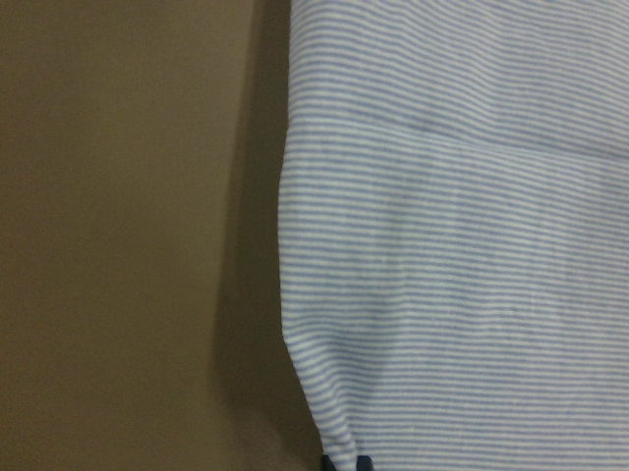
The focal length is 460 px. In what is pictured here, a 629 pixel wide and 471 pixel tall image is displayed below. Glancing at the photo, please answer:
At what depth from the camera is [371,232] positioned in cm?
14.7

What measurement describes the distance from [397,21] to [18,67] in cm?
12.3

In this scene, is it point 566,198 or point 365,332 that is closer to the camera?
point 365,332

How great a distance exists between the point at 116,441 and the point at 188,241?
0.225 feet

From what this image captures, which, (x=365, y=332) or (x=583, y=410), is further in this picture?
(x=583, y=410)

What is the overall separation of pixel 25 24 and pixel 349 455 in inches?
6.71

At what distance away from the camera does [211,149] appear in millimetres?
155

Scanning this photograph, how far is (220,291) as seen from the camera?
15.6 cm

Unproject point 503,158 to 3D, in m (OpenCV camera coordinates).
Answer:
(0.070, -0.030, 0.169)

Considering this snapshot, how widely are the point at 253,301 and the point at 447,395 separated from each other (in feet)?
0.24

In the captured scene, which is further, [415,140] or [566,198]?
[566,198]

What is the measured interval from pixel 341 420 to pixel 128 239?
8.9cm

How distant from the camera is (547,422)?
0.17 metres

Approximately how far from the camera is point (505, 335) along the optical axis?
0.542ft

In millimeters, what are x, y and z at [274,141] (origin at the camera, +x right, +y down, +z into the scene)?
(-14, -34, 161)

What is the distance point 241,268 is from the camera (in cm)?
15.7

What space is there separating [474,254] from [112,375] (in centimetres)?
12.9

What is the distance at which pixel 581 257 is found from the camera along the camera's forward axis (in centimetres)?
17.6

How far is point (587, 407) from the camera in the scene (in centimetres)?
16.9

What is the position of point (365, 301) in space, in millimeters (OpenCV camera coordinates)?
(16, 20, 147)

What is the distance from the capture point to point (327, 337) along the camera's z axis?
0.14m
